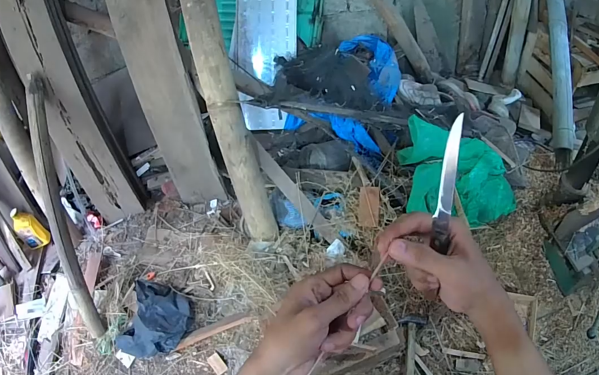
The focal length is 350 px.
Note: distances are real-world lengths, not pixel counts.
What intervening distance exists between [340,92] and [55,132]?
3.040 ft

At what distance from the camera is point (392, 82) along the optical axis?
1.172 meters

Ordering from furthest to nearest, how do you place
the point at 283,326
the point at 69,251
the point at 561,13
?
the point at 561,13 → the point at 69,251 → the point at 283,326

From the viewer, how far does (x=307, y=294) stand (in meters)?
0.295

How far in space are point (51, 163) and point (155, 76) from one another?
1.349ft

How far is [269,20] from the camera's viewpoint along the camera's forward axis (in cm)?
111.4

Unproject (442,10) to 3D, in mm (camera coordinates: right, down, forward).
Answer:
(590, -748, 1235)

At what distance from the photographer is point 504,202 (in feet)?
2.787

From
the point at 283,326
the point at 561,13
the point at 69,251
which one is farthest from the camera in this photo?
the point at 561,13

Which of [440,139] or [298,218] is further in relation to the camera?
[298,218]

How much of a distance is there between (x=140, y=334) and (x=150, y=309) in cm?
8.1

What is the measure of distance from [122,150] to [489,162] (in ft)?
3.922

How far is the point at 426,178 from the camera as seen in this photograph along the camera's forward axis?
907mm

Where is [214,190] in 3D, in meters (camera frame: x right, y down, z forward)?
(-0.286, 0.008, 1.148)

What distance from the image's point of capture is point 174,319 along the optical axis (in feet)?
2.789

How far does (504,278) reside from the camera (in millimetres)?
800

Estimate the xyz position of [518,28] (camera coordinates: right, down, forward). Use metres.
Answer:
(0.913, -0.683, 1.139)

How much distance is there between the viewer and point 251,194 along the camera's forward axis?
2.997 feet

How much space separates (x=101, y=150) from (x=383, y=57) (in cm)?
106.3

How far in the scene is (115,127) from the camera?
1107 millimetres

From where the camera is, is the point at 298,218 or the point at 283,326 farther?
the point at 298,218

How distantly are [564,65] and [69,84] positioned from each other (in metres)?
1.666

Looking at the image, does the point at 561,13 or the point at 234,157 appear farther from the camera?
the point at 561,13
